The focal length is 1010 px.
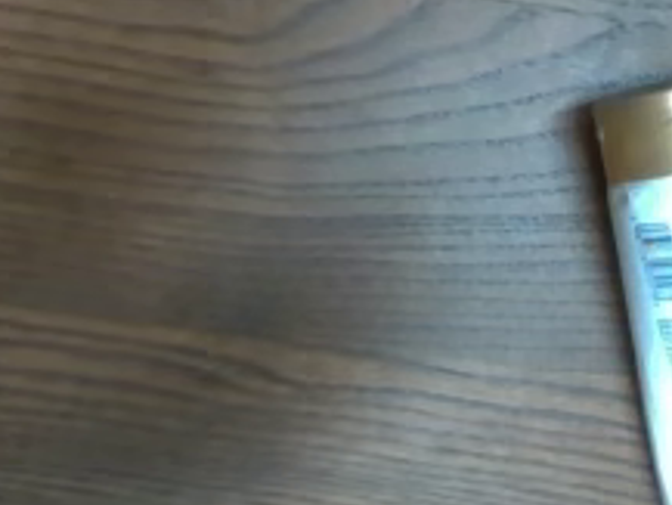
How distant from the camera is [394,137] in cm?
33.2

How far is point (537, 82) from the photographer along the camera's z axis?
331 millimetres

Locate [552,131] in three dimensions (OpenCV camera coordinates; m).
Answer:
(0.073, -0.041, 0.332)

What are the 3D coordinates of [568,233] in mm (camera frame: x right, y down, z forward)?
(79, -6, 335)

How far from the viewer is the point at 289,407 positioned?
13.38 inches

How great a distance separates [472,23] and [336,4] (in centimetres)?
4.5

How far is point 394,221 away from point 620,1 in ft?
0.347

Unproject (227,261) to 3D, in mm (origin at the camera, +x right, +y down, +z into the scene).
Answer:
(-35, 3, 335)

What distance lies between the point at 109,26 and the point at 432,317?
14.2 cm

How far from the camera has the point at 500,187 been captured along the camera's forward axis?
0.334 m

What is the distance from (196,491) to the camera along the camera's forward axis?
0.342 metres

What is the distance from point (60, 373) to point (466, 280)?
137 mm

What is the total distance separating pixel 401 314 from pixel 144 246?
3.44 inches

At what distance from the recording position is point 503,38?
330 millimetres

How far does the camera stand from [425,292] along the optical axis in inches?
13.25

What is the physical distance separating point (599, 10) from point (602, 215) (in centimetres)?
6.8

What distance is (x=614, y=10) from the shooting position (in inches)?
12.96

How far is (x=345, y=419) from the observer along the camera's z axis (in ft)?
1.116
